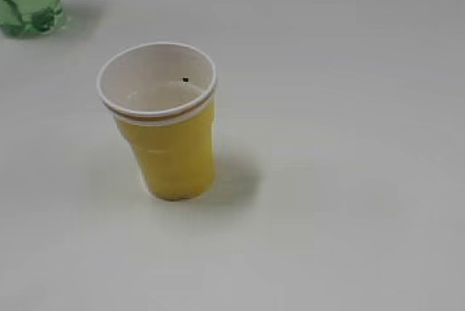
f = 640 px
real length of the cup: 9.5 cm.
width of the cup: 5.6 cm.
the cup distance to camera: 41.0 cm.
